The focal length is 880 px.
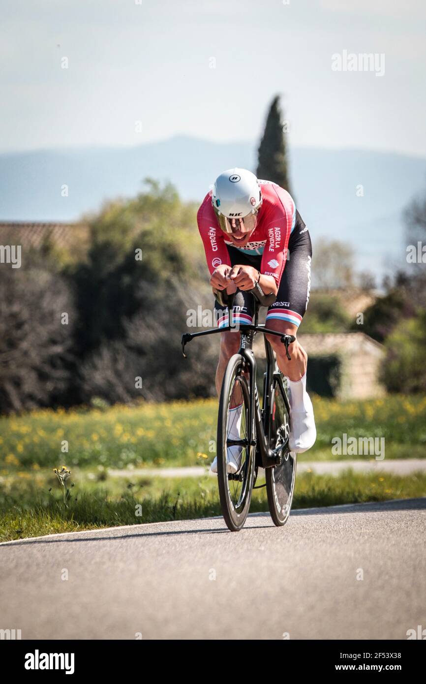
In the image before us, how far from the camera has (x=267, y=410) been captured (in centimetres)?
594

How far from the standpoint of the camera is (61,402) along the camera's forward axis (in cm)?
3841

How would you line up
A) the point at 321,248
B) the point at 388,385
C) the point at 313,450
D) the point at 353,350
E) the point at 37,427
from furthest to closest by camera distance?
the point at 321,248 → the point at 353,350 → the point at 388,385 → the point at 37,427 → the point at 313,450

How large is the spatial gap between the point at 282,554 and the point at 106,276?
3612 centimetres

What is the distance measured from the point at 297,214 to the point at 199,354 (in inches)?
1044

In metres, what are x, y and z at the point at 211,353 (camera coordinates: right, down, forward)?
(-0.06, 0.43, 32.72)

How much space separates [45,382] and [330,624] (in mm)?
35048

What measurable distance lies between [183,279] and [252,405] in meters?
30.1

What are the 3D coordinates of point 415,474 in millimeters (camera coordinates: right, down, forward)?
(2562, 1667, 11172)

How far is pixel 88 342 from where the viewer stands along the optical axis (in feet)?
130

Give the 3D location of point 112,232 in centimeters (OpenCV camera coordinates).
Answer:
(-501, -548, 4431)

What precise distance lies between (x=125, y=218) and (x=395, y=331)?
1819cm

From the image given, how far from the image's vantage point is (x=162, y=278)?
37.6 metres

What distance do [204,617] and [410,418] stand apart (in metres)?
16.0

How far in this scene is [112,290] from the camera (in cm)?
3966

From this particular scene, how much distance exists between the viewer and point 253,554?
4770mm

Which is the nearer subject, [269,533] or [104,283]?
[269,533]

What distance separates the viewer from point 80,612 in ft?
12.5

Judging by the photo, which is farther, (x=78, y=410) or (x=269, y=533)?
(x=78, y=410)

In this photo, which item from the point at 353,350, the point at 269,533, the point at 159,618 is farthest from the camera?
the point at 353,350

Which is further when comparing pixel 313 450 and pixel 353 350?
pixel 353 350

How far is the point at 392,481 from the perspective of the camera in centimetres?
1007

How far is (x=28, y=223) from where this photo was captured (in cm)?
6419
